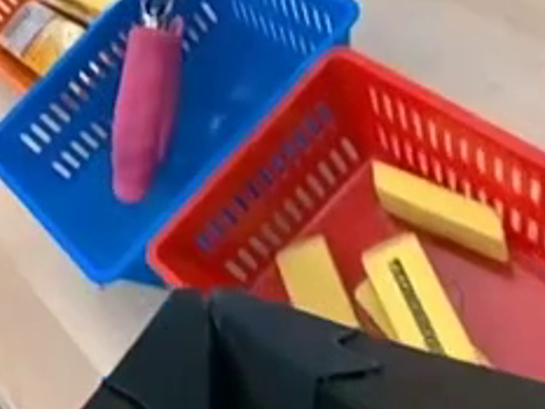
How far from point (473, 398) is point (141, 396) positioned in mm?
29

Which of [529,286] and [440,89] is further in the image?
[440,89]

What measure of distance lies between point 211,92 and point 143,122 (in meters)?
0.052

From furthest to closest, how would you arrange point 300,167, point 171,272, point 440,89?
1. point 440,89
2. point 300,167
3. point 171,272

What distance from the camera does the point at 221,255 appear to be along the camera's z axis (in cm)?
31.3

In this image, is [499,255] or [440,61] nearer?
[499,255]

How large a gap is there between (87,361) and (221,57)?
6.50 inches

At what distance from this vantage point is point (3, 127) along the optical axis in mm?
349

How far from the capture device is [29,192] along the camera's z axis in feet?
1.075

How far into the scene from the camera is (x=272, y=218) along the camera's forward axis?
320 mm

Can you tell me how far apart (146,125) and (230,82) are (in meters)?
0.059

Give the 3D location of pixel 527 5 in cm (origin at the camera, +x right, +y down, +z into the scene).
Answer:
(10.7, -8.6, 34.9)

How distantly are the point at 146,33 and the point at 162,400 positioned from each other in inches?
11.90

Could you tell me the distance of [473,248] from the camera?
0.304m

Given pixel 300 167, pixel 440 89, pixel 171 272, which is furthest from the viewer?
pixel 440 89

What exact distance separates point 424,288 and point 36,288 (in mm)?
196

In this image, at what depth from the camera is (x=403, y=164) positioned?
0.317 meters

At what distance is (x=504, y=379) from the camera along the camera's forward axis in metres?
0.071

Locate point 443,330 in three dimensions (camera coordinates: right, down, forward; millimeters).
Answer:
(56, 43, 271)

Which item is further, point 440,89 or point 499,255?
point 440,89

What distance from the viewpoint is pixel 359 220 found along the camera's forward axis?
1.064ft

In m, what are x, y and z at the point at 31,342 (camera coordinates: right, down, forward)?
(-0.118, 0.068, 0.361)

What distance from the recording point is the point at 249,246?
0.320 metres
